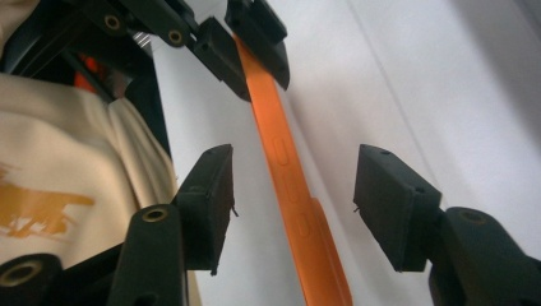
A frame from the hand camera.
Prompt: Point (110, 174) nearer to the lens than point (282, 96)?
[1] Yes
[2] No
Response: [2]

Prompt: The case seen at (287, 166) nearer to the lens than the cream sleeve seen at (63, 158)?
[1] Yes
[2] No
Response: [1]

Prompt: Point (451, 93) nearer to the lens than point (254, 43)?
[1] No
[2] Yes
Response: [1]

Prompt: Point (400, 277) nearer to the lens than point (485, 219)?
[1] No
[2] Yes
Response: [1]

Prompt: What is the depth value of point (470, 188)?
[1] 0.16 m
[2] 0.10 m
[3] 0.43 m
[4] 0.26 m
Response: [1]

